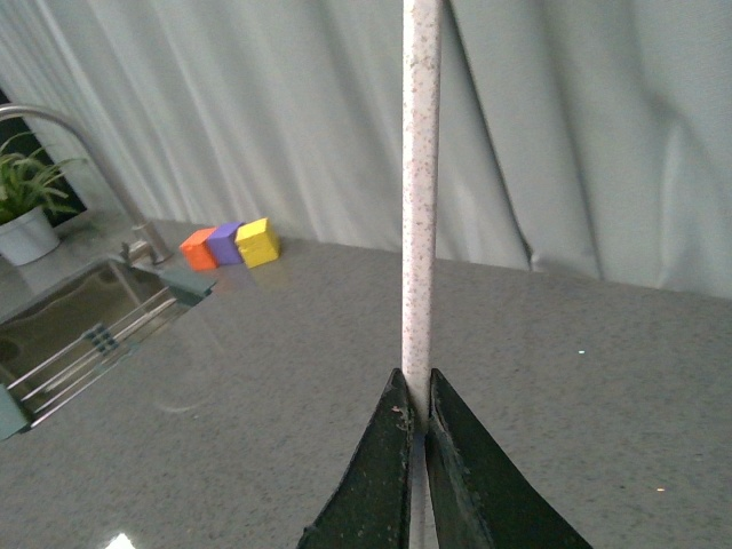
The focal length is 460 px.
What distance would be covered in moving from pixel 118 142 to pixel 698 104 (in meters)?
1.175

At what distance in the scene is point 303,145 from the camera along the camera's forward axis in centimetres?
70.6

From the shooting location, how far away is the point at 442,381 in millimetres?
92

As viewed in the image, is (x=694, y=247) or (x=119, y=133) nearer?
(x=694, y=247)

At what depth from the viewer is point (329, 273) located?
2.418 feet

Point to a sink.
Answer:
(80,326)

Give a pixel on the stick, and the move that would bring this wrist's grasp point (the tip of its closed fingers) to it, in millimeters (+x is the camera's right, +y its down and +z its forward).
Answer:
[418, 195], offset (1, -37, -21)

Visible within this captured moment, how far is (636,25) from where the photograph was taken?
366mm

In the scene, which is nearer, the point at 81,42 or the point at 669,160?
the point at 669,160

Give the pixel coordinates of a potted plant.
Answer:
(29,211)

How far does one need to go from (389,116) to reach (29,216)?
1.130 m

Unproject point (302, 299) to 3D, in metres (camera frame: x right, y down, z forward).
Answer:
(-0.098, 0.029, 0.701)

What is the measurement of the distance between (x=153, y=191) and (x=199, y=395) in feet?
2.555

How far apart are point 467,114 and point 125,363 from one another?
2.053 feet

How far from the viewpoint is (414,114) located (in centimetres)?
7.5

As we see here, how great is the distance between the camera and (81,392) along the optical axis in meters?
0.684

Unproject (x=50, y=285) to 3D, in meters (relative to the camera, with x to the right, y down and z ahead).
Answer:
(-0.743, 0.013, 1.062)

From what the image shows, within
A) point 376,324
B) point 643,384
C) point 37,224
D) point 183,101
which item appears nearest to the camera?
point 643,384

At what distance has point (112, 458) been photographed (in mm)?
535

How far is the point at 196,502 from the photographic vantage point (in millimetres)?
440
